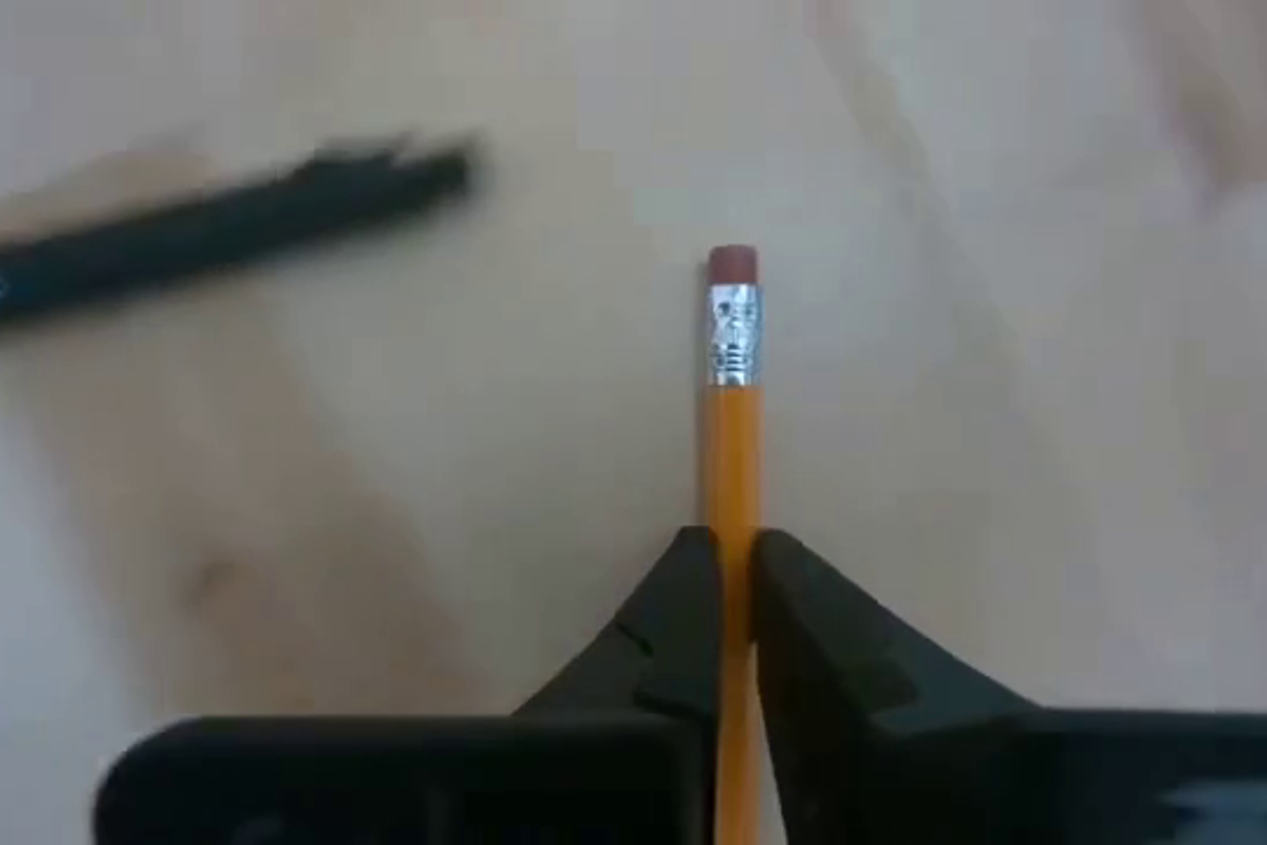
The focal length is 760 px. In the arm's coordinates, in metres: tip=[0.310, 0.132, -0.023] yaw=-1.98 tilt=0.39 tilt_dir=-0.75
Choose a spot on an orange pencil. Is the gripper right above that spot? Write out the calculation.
Orange pencil: at (728, 447)
Where the gripper would land: (727, 556)
Error right in the image ~ -0.003 m
Error up in the image ~ 0.016 m
Image right, in the arm's axes = (cos(yaw), sin(yaw)) = (cos(-1.98), sin(-1.98)) = (-0.398, -0.917)
Image up, in the arm's axes = (-sin(yaw), cos(yaw)) = (0.917, -0.398)
Move = error right * image right + error up * image up = -0.003 * (-0.398, -0.917) + 0.016 * (0.917, -0.398) = (0.016, -0.004) m
Target = tip + move = (0.310, 0.132) + (0.016, -0.004) = (0.326, 0.128) m
Distance to move = sqrt(0.016**2 + (-0.004)**2) = 0.016 m
Lined up (within 0.02 m)? 0.016 < 0.02, so yes
